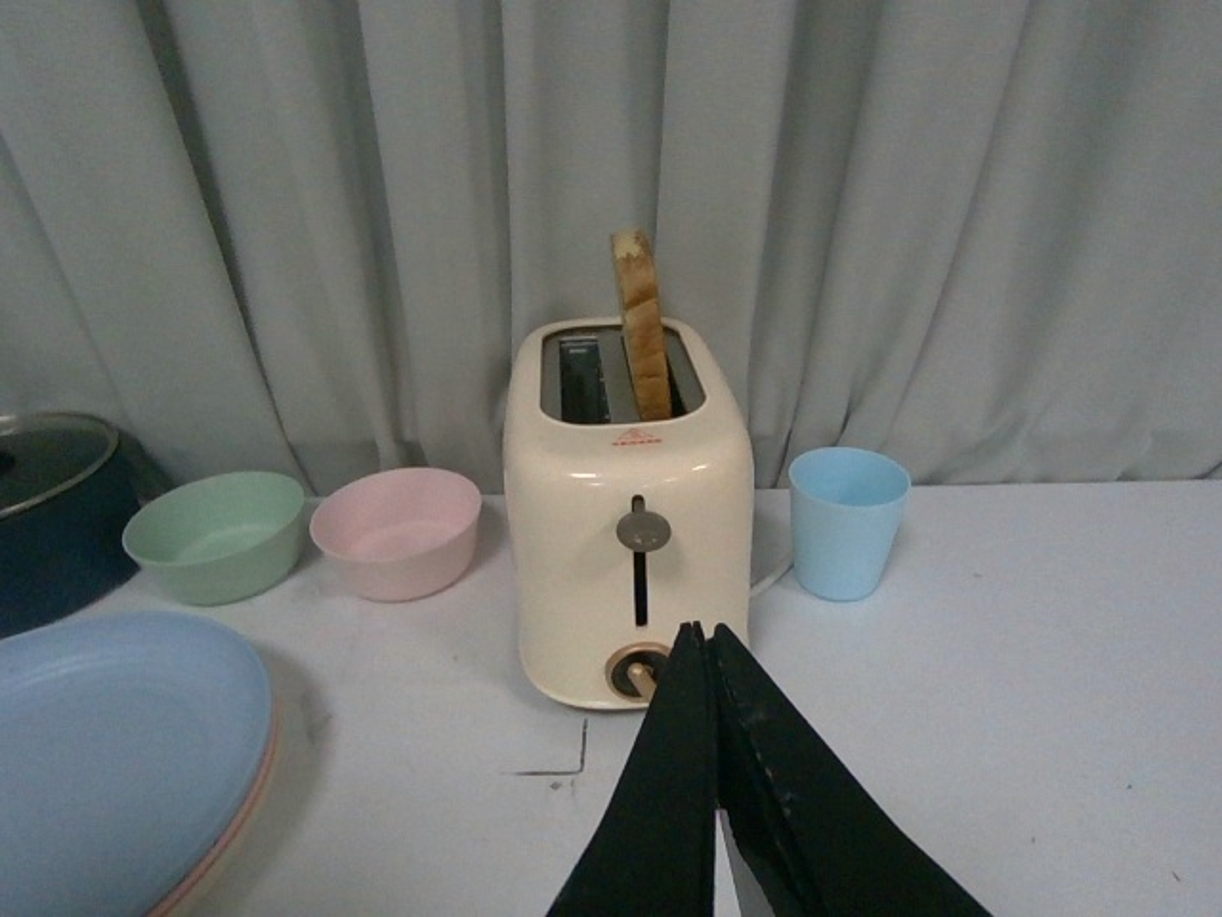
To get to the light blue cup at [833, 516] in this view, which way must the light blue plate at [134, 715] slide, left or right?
right
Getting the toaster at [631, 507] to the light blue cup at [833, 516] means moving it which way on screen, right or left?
right
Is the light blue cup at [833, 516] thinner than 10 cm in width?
yes
